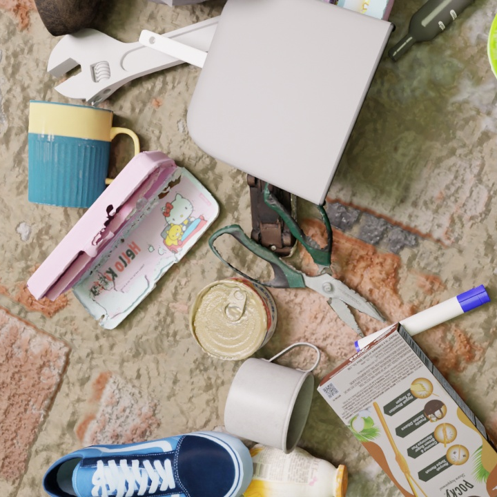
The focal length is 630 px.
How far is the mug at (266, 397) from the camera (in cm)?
65.2
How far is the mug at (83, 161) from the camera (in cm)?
68.2
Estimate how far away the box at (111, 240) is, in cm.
67.7
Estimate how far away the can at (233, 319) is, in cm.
67.0
